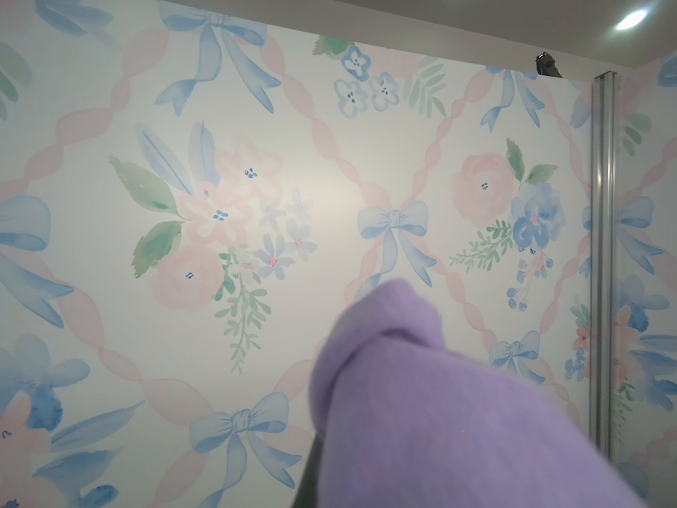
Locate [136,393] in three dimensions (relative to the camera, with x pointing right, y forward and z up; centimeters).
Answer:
(-27.5, 38.7, -17.8)

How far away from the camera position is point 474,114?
22.23 inches

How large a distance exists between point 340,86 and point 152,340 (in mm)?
464

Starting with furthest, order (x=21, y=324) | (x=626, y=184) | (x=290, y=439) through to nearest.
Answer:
(x=626, y=184) > (x=290, y=439) > (x=21, y=324)

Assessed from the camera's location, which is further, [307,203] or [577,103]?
[577,103]

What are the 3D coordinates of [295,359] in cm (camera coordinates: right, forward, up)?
(-6.9, 45.8, -16.1)

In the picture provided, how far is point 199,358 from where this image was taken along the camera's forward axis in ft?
1.355

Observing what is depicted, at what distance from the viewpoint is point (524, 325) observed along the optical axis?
2.003ft

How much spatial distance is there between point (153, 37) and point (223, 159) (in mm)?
167

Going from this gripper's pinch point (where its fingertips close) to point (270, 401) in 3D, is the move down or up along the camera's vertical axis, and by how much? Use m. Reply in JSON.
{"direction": "down", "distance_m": 0.165}

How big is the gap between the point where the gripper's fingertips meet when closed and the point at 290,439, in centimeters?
43.5

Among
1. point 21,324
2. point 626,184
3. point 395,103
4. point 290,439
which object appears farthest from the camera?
point 626,184

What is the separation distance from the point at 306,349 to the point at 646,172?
2.531 ft

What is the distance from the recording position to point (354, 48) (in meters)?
0.489

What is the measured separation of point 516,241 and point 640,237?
26.7 cm

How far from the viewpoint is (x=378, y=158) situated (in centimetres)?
50.3

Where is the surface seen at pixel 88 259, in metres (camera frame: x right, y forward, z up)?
(-0.322, 0.370, -0.007)

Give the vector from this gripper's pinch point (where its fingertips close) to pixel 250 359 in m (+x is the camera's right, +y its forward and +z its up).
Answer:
(-0.136, 0.343, -0.099)

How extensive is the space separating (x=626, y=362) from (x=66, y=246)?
1.056 m

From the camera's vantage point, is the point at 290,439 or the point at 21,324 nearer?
the point at 21,324

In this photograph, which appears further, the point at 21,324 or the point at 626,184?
the point at 626,184

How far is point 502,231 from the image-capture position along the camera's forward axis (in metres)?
0.588

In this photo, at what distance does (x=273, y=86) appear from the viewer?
1.461 feet

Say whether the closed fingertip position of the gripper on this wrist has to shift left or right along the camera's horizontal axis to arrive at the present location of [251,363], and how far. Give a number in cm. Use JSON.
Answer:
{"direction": "left", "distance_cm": 13.5}

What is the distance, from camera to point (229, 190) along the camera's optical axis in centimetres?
42.6

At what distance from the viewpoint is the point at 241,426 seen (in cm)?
43.1

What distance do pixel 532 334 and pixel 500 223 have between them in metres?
0.245
